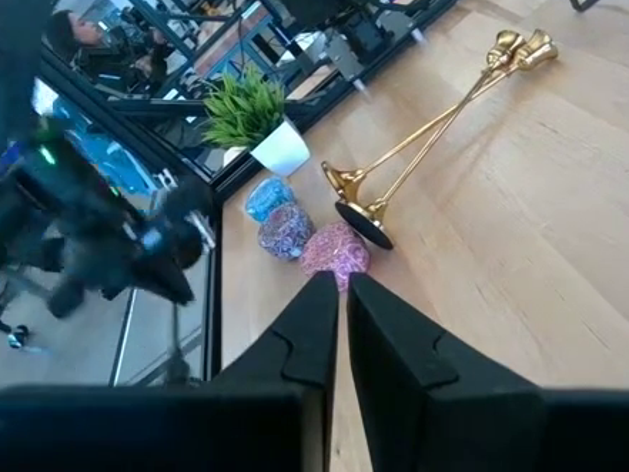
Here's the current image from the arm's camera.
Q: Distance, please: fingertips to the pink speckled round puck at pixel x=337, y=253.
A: ~30.8 centimetres
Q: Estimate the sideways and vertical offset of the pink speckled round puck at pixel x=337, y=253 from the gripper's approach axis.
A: right: 2.1 centimetres, down: 12.5 centimetres
